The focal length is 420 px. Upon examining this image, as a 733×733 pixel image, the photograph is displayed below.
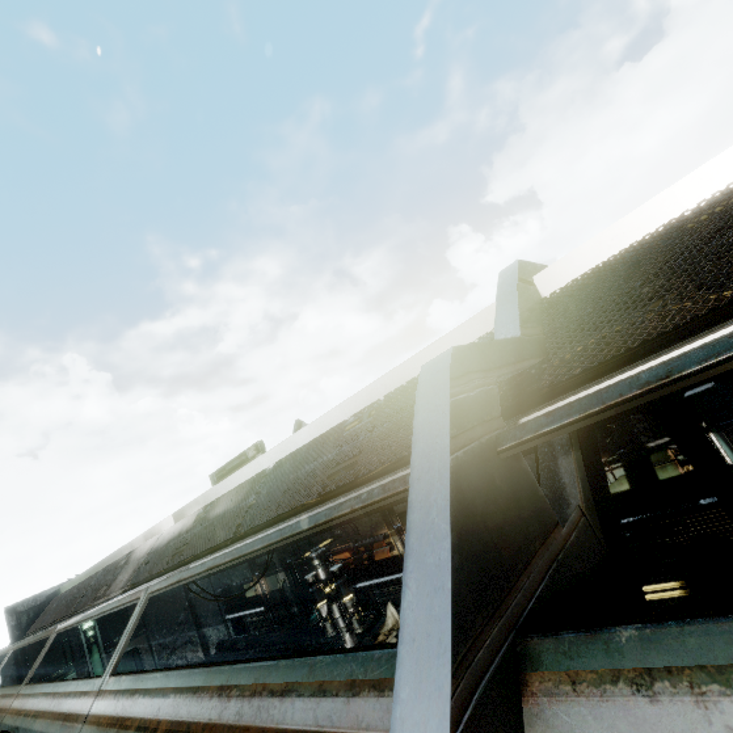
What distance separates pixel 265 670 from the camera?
192 cm

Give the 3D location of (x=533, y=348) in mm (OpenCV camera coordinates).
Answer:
(989, -109, 2514)

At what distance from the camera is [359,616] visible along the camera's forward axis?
1045cm

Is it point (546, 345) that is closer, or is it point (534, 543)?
point (534, 543)

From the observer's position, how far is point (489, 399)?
1.79m

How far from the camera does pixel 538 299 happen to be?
3.16 meters

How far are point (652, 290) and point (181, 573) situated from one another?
153 inches

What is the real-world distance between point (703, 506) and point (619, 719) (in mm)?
8183

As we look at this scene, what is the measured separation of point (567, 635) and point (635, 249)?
8.05ft

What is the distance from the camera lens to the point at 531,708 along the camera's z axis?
3.49 feet

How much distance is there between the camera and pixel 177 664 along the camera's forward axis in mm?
15625

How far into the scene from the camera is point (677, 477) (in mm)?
7352

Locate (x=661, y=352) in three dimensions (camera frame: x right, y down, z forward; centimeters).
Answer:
(135, -7, 195)

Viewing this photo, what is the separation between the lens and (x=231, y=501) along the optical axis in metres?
5.80

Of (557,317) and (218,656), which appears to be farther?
(218,656)

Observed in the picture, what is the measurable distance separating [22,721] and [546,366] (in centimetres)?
639

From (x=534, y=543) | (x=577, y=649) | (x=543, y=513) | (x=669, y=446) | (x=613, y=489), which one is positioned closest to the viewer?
(x=577, y=649)

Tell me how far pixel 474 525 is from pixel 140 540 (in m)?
9.43

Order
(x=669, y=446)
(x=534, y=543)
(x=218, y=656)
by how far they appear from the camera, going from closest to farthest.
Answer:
(x=534, y=543)
(x=669, y=446)
(x=218, y=656)

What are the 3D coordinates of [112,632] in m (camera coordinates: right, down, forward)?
(-8.90, 9.30, 14.78)

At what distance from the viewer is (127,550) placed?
30.1 ft

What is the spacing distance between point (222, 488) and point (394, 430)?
4.17 m

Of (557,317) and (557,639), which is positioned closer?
(557,639)
